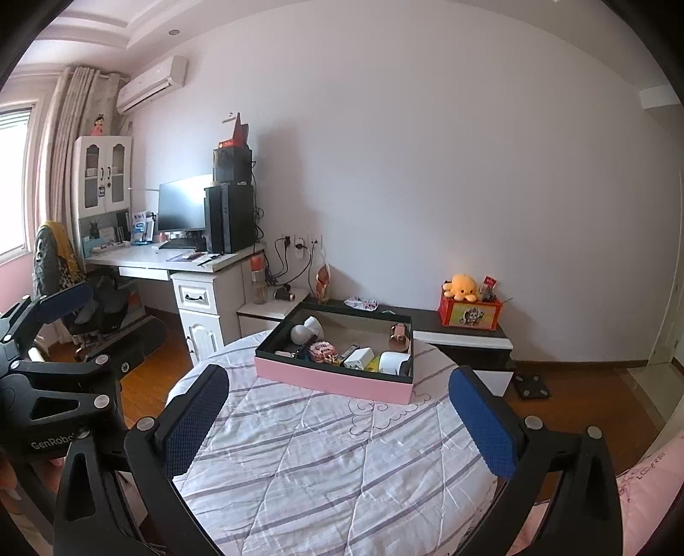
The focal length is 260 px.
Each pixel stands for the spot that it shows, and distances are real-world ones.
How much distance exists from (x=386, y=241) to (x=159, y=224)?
1559 millimetres

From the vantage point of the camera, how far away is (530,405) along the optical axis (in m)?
1.166

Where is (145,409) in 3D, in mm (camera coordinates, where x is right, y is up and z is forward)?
(-1060, -646, 1080)

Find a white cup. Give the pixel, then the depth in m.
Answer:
(391, 362), 0.450 m

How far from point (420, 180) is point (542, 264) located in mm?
931

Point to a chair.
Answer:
(86, 308)

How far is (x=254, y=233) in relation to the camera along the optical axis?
59.27 inches

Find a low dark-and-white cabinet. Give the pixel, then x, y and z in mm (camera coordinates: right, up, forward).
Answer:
(466, 338), at (651, -227, 1194)

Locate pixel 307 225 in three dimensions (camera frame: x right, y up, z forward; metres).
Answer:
(-0.170, 0.392, 1.499)

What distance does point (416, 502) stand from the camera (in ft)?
0.753

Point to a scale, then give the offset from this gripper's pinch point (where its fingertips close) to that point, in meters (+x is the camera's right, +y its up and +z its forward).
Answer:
(532, 387), offset (1.274, -0.578, 1.149)

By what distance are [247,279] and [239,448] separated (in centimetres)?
118.3

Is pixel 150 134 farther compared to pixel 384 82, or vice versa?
pixel 150 134

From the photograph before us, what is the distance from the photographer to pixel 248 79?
1.252m

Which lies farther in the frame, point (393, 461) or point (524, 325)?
point (524, 325)

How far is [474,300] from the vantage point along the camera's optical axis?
122.3cm

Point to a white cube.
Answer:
(359, 358)

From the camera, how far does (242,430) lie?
0.333 meters

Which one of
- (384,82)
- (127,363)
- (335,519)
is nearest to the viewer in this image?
(127,363)

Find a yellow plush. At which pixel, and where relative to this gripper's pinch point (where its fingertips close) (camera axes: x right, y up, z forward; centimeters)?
(462,289), offset (64.2, 5.5, 111.1)

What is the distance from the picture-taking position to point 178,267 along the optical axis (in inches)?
44.99

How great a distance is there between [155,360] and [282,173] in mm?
1511

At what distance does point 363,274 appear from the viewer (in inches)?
60.13
